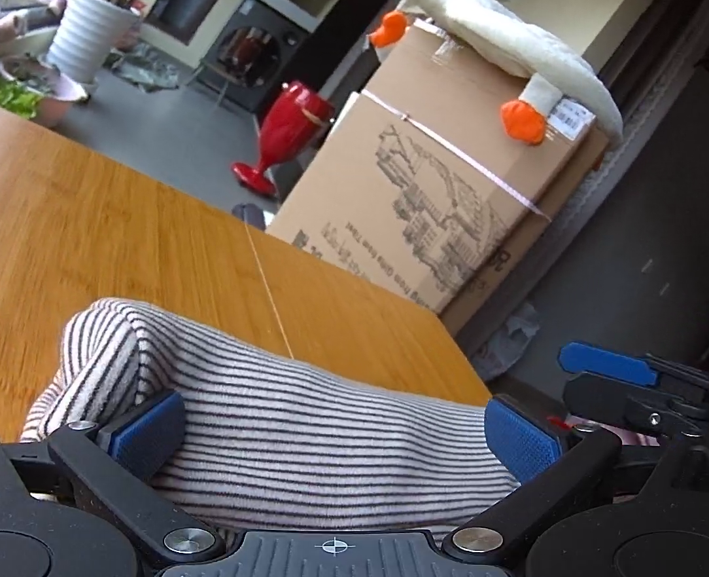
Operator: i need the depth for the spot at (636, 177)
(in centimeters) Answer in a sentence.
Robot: The camera is separated from the spot at (636, 177) by 183.7 centimeters.
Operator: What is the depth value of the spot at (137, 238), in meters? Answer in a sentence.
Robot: The spot at (137, 238) sits 0.292 meters from the camera.
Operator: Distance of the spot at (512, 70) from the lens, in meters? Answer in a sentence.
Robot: Along the camera's viewing axis, the spot at (512, 70) is 0.779 meters out.
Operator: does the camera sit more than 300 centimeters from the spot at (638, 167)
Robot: No.
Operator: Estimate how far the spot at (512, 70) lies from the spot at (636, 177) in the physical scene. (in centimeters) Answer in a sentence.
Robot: The distance from the spot at (636, 177) to the spot at (512, 70) is 142.3 centimeters.
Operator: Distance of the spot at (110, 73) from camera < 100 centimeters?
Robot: No.
